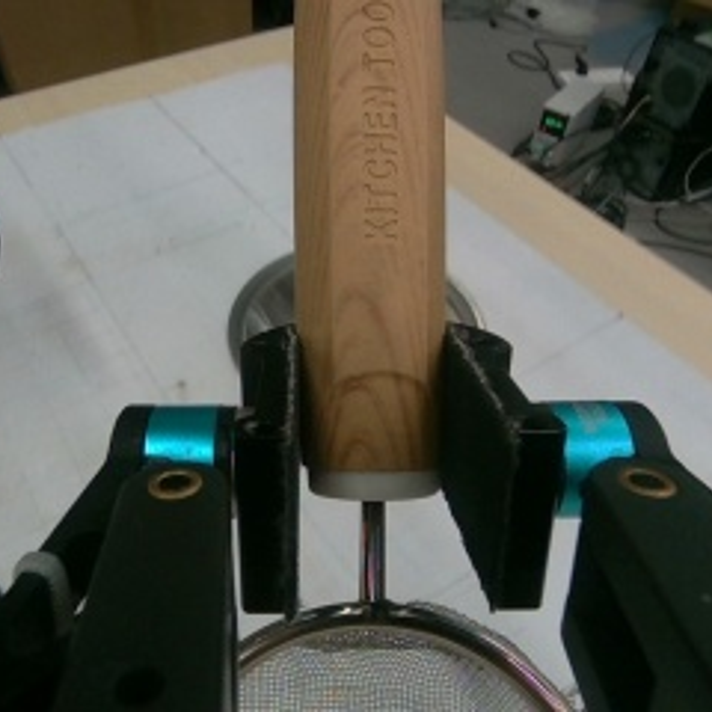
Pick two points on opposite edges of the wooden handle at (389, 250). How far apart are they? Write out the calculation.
Real span ≈ 2.2 cm
Endpoints: (298, 250), (443, 250)
Span in the image = 443 − 298 = 145 px
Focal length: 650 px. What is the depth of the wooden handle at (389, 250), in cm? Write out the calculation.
Depth = focal length × real span / span in the image = 650 × 2.2 / 145 = 9.9 cm
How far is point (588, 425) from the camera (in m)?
0.08
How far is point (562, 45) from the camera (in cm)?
215.3
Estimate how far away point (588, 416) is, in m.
0.08
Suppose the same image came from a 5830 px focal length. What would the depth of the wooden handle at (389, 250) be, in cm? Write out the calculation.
Depth = focal length × real span / span in the image = 5830 × 2.2 / 145 = 88.5 cm
